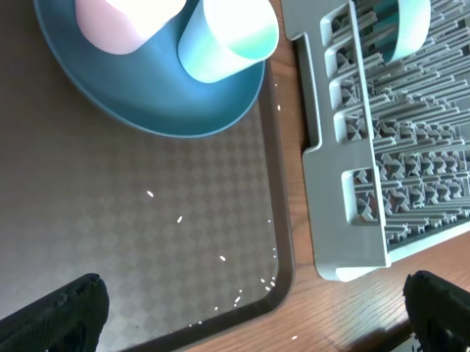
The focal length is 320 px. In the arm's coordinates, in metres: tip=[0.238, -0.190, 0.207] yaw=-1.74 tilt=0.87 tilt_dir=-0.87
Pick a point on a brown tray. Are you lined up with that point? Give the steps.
Brown tray: pixel (70, 190)
Going straight down, the gripper lands at: (96, 249)
Error right in the image ≈ -0.023 m
Error up in the image ≈ 0.048 m
Image right, in the arm's axes = (cos(yaw), sin(yaw)) = (cos(-1.74), sin(-1.74)) = (-0.168, -0.986)
Image up, in the arm's axes = (-sin(yaw), cos(yaw)) = (0.986, -0.168)
Move = error right × image right + error up × image up = -0.023 × (-0.168, -0.986) + 0.048 × (0.986, -0.168) = (0.051, 0.015) m
New position = tip + move = (0.238, -0.190) + (0.051, 0.015) = (0.289, -0.175) m
Distance to move = √(0.051² + 0.015²) = 0.053 m
Lined up (within 0.02 m)? 0.053 ≥ 0.02, so no
